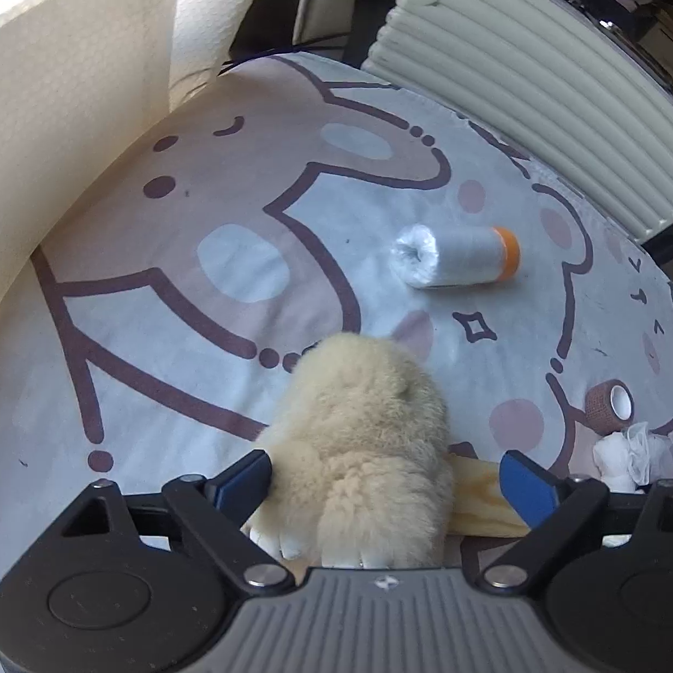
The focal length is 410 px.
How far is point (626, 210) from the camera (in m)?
0.421
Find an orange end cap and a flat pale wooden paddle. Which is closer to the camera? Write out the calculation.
Orange end cap: pixel (509, 252), depth ~ 27.6 cm
Flat pale wooden paddle: pixel (488, 500), depth ~ 21.6 cm
Depths: 21.6 < 27.6
Closer: flat pale wooden paddle
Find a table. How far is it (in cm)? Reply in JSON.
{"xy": [179, 268], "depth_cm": 22.1}
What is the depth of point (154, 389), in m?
0.193
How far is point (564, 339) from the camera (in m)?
0.324
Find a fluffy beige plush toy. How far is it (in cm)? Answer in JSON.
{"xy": [364, 444], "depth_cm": 15.1}
